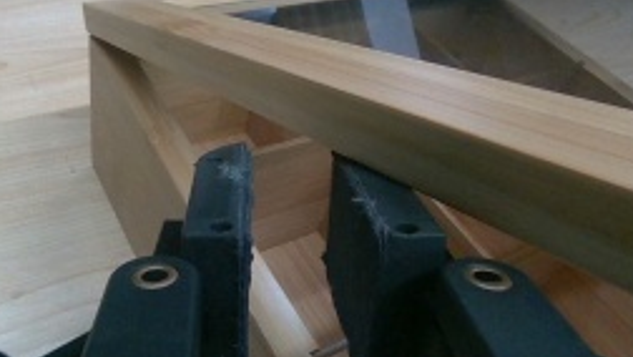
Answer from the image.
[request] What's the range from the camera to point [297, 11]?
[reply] It's about 244 mm away.
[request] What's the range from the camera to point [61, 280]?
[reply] It's about 208 mm away.
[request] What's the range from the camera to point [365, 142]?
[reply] It's about 93 mm away.
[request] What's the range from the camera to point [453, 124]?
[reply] It's about 82 mm away.
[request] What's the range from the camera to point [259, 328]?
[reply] It's about 140 mm away.
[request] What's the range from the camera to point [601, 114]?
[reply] It's about 89 mm away.
